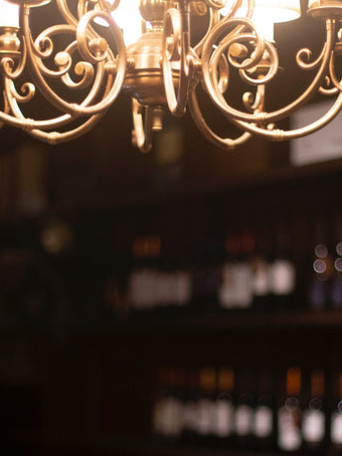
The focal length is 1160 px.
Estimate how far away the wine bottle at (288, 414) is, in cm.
343.4
